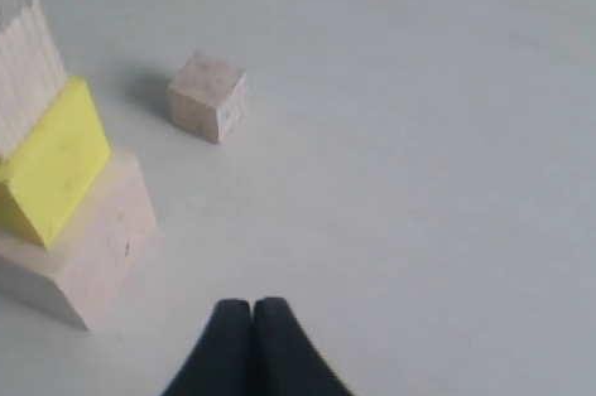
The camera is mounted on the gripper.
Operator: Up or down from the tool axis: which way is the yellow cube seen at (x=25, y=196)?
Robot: Down
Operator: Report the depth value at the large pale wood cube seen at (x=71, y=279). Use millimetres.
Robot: 319 millimeters
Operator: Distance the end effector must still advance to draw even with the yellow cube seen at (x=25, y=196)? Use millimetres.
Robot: 157 millimeters
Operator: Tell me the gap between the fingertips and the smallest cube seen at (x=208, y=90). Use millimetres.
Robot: 307 millimeters
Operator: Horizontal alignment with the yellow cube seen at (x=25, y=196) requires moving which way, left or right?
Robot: Left
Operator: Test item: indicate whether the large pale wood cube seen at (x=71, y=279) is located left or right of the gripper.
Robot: Left
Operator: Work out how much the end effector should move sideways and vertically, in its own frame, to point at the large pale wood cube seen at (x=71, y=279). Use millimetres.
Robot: 88 millimeters left; 89 millimeters down
